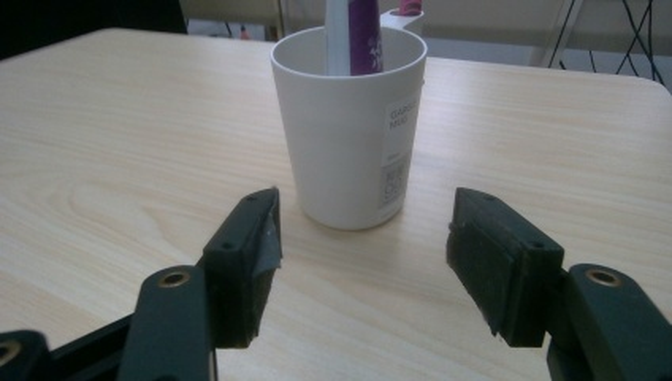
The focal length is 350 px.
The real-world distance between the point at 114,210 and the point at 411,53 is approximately 21.3 centimeters.
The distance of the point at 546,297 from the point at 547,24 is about 157.1 centimeters.
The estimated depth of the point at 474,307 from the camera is 16.3 centimeters.
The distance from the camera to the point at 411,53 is 17.5 centimeters.
